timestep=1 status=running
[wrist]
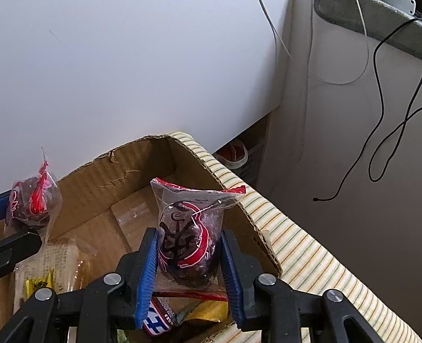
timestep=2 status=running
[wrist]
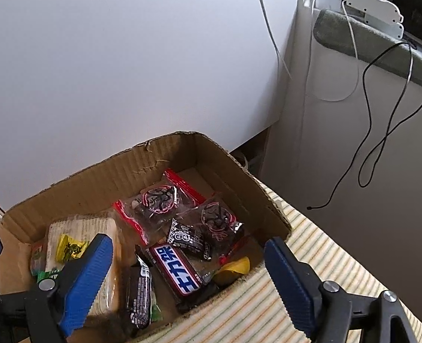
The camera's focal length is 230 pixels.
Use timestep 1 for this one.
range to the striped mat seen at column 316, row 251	7.7 inches
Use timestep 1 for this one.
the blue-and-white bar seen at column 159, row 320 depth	5.6 inches
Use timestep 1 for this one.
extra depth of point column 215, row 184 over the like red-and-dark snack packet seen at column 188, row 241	3.0 inches
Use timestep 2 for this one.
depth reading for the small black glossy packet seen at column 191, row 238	8.2 inches
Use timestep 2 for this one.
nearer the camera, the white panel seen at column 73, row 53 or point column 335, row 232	The white panel seen at column 73, row 53
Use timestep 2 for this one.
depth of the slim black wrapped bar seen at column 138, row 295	6.2 inches
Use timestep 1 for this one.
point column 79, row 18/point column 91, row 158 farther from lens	Point column 91, row 158
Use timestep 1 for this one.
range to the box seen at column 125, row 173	8.6 inches
